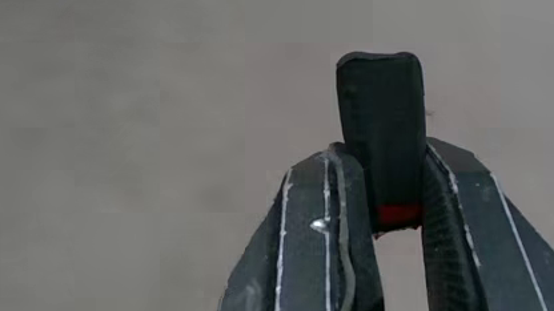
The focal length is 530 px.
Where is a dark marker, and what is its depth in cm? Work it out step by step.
Position in the image: (381, 125)
Edges: (376, 54), (394, 229)
Apparent size = sqrt((394 - 376)^2 + (229 - 54)^2) = 176 px
True size ≈ 3.1 cm
Depth = focal length * true size / apparent size = 530 * 3.1 / 176 = 9.3 cm
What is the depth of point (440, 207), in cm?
7.7
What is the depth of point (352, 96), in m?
0.093
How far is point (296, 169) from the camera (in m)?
0.085
